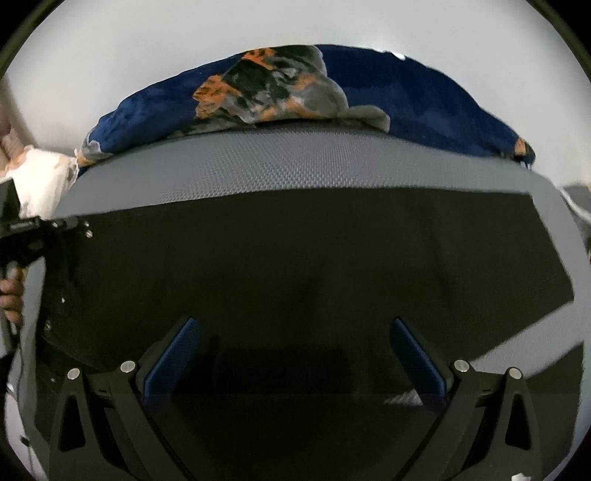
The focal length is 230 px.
Which is closer: the spot at (279, 198), the spot at (471, 353)?
spot at (471, 353)
please estimate depth for the spot at (125, 160)
(Unit: centimetres)
32.6
Camera-to-spot at (324, 177) range, in centimetres?
24.7
Compare the spot at (329, 325) with the spot at (253, 177): which one is closer to the camera?
spot at (329, 325)
What depth would a depth sensor at the camera report for the spot at (311, 161), in centimetres?
26.3
